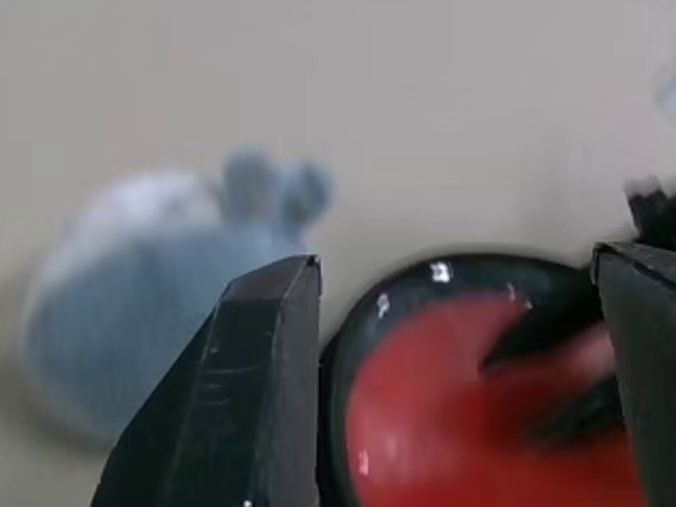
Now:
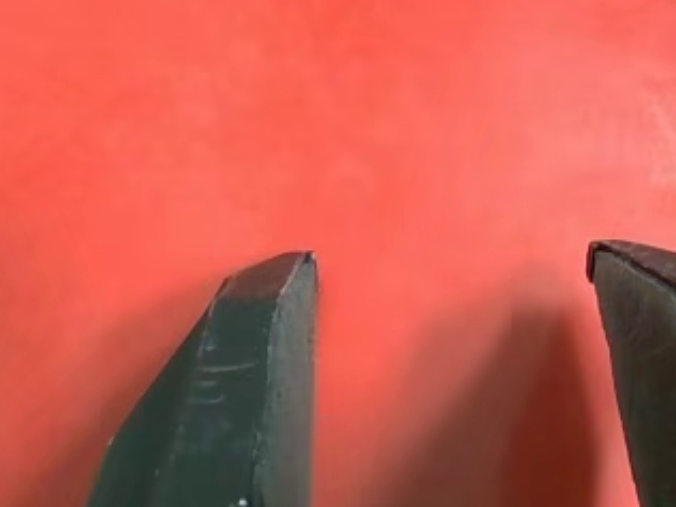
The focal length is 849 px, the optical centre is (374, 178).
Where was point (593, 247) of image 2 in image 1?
on the gripper
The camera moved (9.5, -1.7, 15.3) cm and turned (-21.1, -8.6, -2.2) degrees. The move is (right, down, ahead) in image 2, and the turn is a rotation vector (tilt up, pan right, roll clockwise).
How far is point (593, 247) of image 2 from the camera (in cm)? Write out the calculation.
Same point in image 1: it moves with the camera, so can't triangulate
Depth ≈ 12.1 cm
